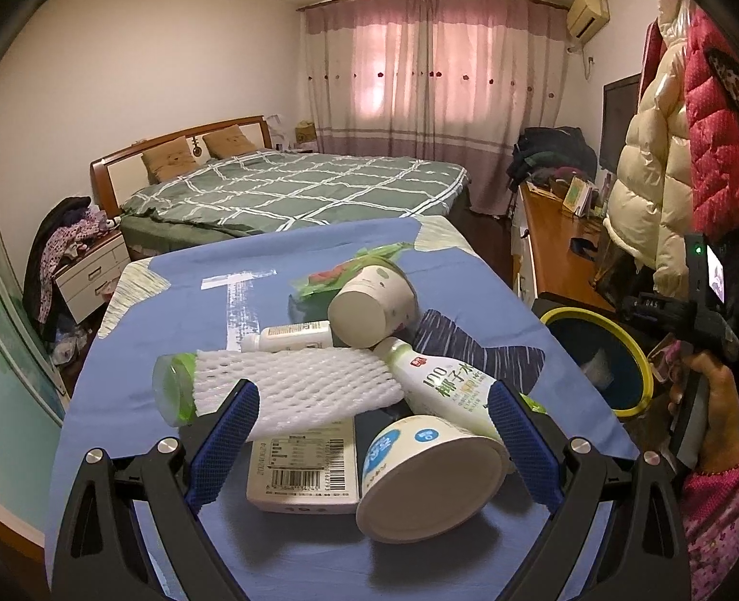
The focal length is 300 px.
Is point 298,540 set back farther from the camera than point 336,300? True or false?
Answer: False
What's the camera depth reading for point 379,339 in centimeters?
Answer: 25
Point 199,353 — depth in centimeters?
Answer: 18
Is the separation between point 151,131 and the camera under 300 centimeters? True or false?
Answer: True
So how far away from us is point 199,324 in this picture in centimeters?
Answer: 32
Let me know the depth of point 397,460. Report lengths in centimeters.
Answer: 13
